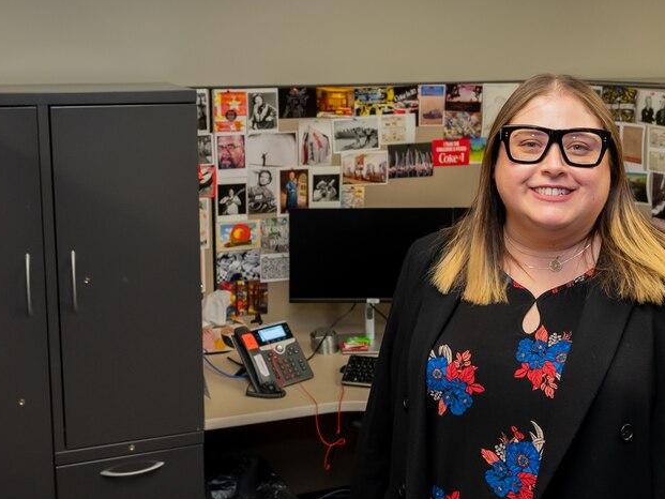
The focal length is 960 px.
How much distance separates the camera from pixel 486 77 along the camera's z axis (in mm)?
3355

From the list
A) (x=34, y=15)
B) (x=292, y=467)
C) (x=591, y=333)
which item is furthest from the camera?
(x=292, y=467)

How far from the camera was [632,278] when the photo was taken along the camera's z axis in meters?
1.50

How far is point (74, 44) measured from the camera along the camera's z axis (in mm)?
2913

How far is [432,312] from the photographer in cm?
163

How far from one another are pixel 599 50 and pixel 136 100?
1.88 m

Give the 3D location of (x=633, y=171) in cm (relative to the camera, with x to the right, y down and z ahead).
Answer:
(95, -25, 303)

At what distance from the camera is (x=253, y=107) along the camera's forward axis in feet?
10.1

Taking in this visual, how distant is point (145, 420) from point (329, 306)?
97 cm

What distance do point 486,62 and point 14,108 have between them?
67.8 inches

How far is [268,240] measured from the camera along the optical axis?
125 inches

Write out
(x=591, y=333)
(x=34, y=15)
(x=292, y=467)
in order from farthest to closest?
1. (x=292, y=467)
2. (x=34, y=15)
3. (x=591, y=333)

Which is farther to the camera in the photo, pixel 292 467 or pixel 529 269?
pixel 292 467

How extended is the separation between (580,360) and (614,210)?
0.26 m

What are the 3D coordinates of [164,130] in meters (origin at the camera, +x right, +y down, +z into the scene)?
(-0.42, -0.30, 2.38)

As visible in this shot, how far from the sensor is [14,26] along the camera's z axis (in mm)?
2842

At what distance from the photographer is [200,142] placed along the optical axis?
3042 millimetres

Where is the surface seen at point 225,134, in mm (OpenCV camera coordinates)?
(-343, -369, 3067)

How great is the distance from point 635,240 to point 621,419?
0.29m

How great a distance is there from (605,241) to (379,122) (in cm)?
172

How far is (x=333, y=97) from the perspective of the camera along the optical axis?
3163mm

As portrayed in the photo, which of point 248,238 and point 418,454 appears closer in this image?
point 418,454
